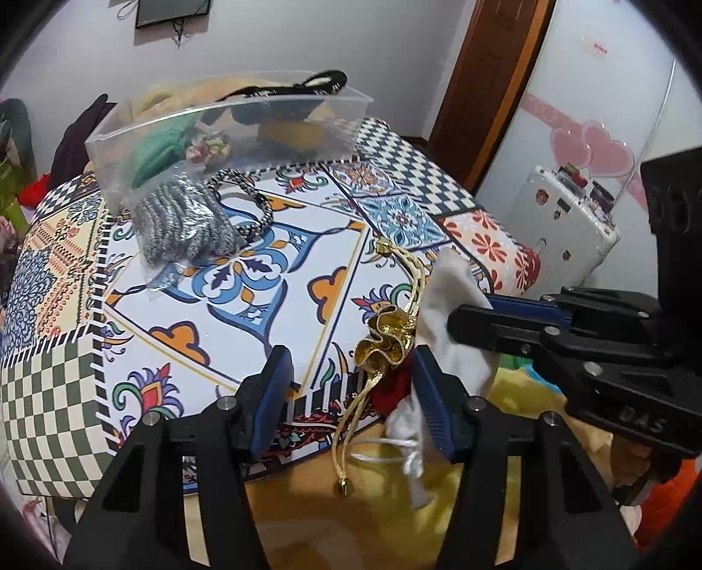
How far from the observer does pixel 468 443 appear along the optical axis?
0.062 meters

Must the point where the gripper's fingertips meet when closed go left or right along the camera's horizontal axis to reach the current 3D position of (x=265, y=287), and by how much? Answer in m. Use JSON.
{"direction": "left", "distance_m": 0.051}

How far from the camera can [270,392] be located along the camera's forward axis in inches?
3.40

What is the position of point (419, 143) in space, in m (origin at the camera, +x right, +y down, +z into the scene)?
(0.637, -1.318, 2.240)

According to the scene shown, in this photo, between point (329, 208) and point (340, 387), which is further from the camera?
point (329, 208)

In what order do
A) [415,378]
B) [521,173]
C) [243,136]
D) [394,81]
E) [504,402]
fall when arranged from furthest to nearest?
[394,81]
[521,173]
[243,136]
[504,402]
[415,378]

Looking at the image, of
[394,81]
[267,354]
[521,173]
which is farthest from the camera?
[394,81]

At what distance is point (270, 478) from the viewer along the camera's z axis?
10.4 centimetres

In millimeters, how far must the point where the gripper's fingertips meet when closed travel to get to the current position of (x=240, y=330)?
61

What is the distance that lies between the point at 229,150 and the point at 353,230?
0.128 meters

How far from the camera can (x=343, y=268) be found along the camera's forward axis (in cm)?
17.6

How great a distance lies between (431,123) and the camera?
2.084 meters

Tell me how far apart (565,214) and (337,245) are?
2.630 ft

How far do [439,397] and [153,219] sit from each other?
0.629ft

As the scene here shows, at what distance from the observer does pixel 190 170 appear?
16.7 cm

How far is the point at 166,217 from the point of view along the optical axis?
0.461 ft

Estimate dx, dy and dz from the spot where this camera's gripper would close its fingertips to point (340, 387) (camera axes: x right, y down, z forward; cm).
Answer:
(-0.6, 1.9, 0.1)

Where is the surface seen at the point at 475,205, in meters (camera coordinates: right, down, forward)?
(0.141, -0.089, 0.276)

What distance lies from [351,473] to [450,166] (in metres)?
2.411

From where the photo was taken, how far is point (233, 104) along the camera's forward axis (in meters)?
0.159

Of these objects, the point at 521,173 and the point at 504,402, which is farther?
the point at 521,173

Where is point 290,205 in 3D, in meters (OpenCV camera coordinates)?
(-0.049, -0.062, 0.205)

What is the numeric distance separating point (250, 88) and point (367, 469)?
0.317 m

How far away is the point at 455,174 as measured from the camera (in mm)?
2059

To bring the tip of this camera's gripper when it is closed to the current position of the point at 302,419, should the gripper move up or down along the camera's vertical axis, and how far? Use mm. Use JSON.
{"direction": "down", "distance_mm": 33}

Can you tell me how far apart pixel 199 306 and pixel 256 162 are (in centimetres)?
14.8
